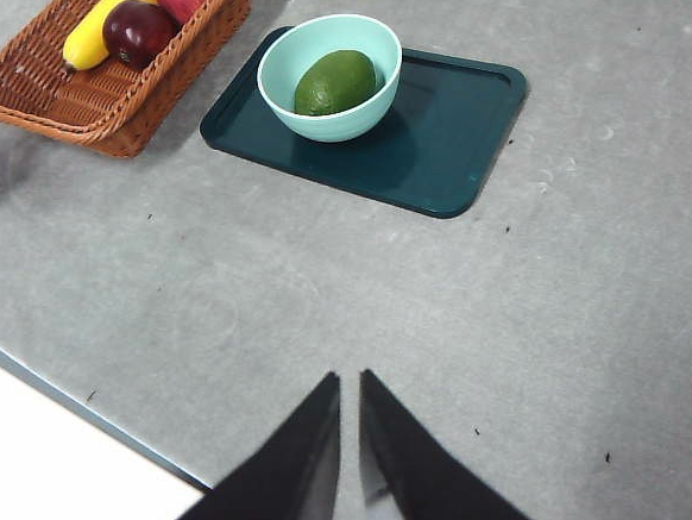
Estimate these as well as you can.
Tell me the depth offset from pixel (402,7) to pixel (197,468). Approx. -0.202 meters
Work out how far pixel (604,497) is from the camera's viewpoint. Approx. 0.304 meters
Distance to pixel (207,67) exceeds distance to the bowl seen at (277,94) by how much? Approx. 0.108 meters
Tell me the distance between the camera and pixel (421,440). Approx. 0.089 meters
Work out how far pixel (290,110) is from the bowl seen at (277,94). Approx. 0.018 meters
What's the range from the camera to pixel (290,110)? Approx. 0.462 meters
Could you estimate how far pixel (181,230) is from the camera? Approx. 0.455 meters
